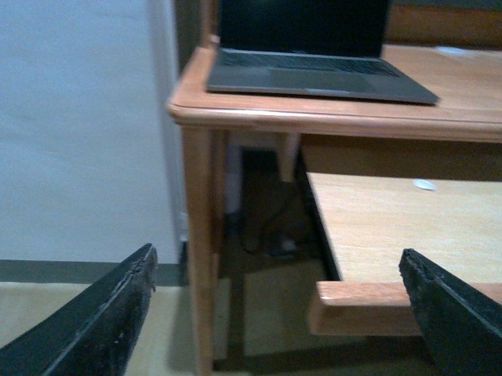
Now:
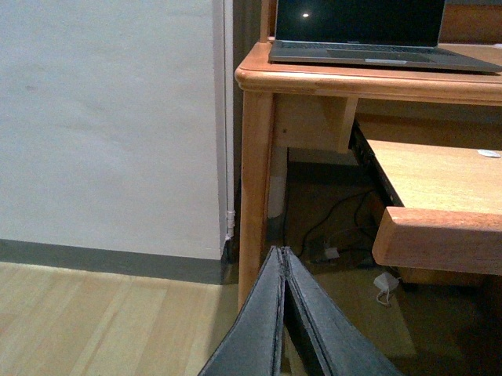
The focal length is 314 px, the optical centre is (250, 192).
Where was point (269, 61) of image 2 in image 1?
[206, 90]
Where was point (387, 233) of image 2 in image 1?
[319, 312]
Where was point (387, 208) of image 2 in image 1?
[319, 285]
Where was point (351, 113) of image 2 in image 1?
[294, 146]
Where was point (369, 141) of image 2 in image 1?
[311, 175]
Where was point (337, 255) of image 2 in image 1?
[294, 248]
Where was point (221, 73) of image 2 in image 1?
[163, 78]
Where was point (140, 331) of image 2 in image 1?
hidden
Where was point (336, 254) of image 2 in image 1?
[292, 247]
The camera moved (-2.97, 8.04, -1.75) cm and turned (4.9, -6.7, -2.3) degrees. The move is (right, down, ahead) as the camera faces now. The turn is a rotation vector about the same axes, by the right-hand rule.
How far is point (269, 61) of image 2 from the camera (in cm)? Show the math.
In image 1: (206, 90)
Lens distortion: small
Without the rotation = (206, 90) rotated by (-4.9, 6.7, 2.3) degrees = (247, 119)
Disparity in y = 119 − 61 = 58 px
Pixels from centre = 119 − 192 = -73 px
Depth = (focal length × move down − pixels from centre × move ahead) ÷ disparity = (314 × 8.04 − (-73) × (-1.75)) ÷ 58 = (2524.56 − 127.75) ÷ 58 = 2396.81 ÷ 58 = 41.3 cm
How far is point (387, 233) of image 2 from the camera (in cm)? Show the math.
In image 1: (319, 312)
Lens distortion: small
Without the rotation = (319, 312) rotated by (-4.9, 6.7, 2.3) degrees = (356, 352)
Disparity in y = 352 − 233 = 119 px
Pixels from centre = 352 − 192 = 160 px
Depth = (focal length × move down − pixels from centre × move ahead) ÷ disparity = (314 × 8.04 − 160 × (-1.75)) ÷ 119 = (2524.56 − (-280)) ÷ 119 = 2804.56 ÷ 119 = 23.6 cm
